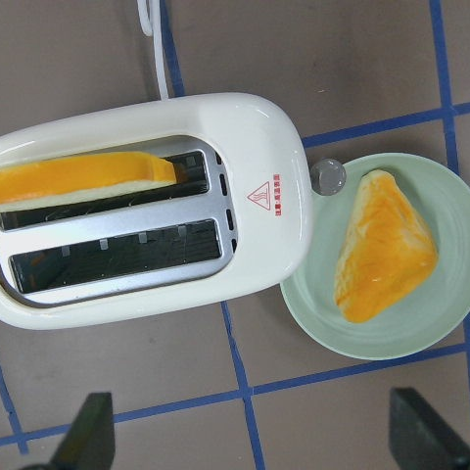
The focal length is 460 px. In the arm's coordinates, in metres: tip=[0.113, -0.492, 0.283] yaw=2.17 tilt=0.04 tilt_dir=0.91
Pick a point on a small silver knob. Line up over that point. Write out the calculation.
Small silver knob: at (328, 177)
Where the gripper would land: (231, 297)
Offset right in the picture ≈ 0.065 m
Offset up in the picture ≈ 0.073 m
Picture right, in the arm's axes = (cos(yaw), sin(yaw)) = (cos(2.17), sin(2.17)) = (-0.564, 0.826)
Picture up, in the arm's axes = (-sin(yaw), cos(yaw)) = (-0.826, -0.564)
Move = offset right × picture right + offset up × picture up = 0.065 × (-0.564, 0.826) + 0.073 × (-0.826, -0.564) = (-0.097, 0.013) m
Goal = tip + move = (0.113, -0.492) + (-0.097, 0.013) = (0.016, -0.479) m
Distance to move = √((-0.097)² + 0.013²) = 0.098 m
Lined up already (within 0.02 m)? 0.098 ≥ 0.02, so no
